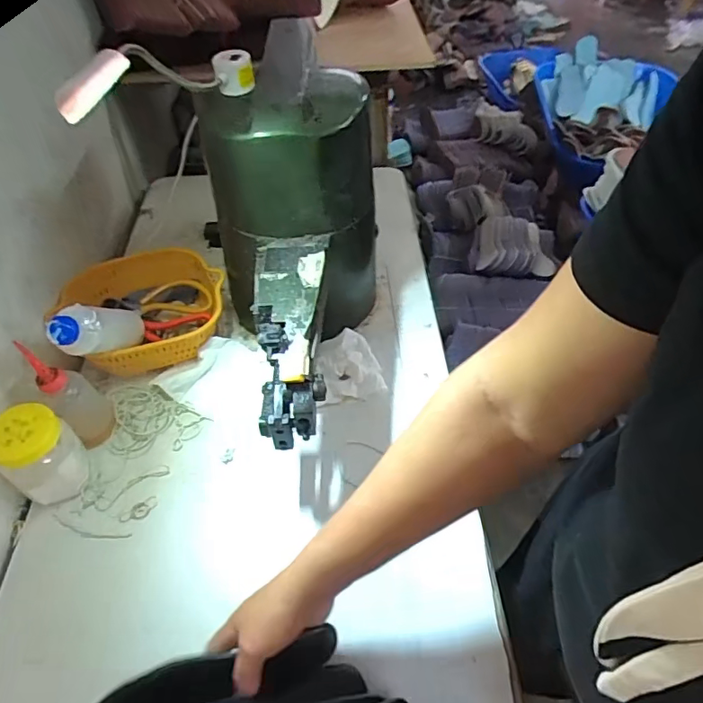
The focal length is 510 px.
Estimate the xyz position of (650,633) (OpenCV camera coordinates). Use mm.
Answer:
(107, 101, 182)

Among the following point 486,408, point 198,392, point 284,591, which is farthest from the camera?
point 198,392

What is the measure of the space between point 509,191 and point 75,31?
134.1 cm

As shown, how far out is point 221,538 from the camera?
1.980 ft

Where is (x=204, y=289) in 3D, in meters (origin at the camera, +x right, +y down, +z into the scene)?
(-0.217, -0.092, 0.751)

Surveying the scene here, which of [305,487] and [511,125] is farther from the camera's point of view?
[511,125]

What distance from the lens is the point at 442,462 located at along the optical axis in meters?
0.36

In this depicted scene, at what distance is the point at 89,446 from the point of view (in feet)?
2.12

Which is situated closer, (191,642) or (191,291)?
(191,642)

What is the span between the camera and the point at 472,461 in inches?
14.13

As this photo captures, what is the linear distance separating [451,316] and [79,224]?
965mm

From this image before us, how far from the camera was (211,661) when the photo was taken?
43.3cm

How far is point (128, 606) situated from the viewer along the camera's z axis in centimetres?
54.8

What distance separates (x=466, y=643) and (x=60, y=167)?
2.650ft

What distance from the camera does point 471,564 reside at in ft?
1.76

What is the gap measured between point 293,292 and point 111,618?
0.40m

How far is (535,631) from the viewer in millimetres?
459

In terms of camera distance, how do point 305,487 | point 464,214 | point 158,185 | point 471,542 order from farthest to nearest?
point 464,214
point 158,185
point 305,487
point 471,542

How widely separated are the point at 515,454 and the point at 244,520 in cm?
38.1

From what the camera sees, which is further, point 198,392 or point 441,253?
point 441,253

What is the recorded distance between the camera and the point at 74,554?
55.6 cm

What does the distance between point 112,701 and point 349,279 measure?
24.12 inches

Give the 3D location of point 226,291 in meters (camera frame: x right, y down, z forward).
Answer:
(-0.202, -0.097, 0.825)
